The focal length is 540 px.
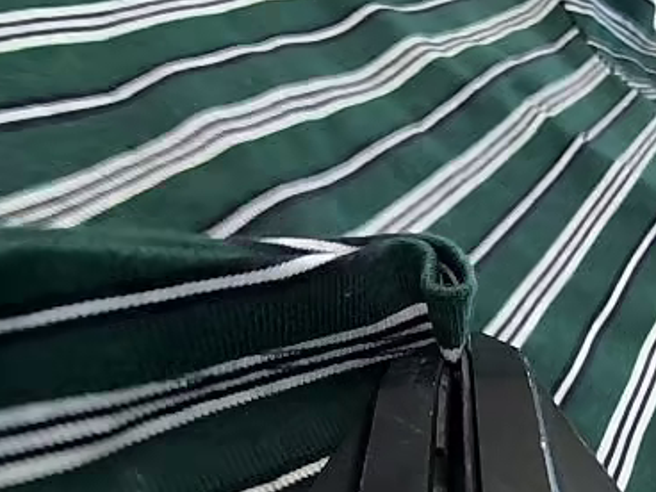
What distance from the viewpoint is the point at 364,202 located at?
15.9 centimetres

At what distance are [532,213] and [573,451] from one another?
4.83 inches

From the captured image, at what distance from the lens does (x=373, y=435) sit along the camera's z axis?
6.5 centimetres

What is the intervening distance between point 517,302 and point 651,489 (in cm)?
5.9

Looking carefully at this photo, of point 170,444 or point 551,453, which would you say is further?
point 170,444

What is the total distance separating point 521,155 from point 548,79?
70mm

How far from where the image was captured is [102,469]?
8.5cm

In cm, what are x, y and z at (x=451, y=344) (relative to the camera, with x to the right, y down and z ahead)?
(1.9, 1.5, 8.2)

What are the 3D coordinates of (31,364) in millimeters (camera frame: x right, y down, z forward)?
(-45, 19, 89)

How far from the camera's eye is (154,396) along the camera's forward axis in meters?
0.087

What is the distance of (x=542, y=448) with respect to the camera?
59 millimetres

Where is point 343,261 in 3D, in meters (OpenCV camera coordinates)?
(0.003, 0.002, 0.089)

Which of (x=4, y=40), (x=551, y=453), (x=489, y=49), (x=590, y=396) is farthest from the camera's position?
(x=489, y=49)

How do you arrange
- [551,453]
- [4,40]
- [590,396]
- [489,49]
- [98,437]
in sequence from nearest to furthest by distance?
[551,453] < [98,437] < [590,396] < [4,40] < [489,49]

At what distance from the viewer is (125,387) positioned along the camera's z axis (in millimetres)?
87

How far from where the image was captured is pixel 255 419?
91 mm

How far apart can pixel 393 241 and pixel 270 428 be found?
0.125 ft

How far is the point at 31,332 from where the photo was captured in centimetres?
8.8

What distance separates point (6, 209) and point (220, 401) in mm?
78

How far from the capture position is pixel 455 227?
154mm

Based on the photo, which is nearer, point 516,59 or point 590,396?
point 590,396

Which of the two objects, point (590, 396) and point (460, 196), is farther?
point (460, 196)

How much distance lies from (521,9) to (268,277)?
0.246 meters
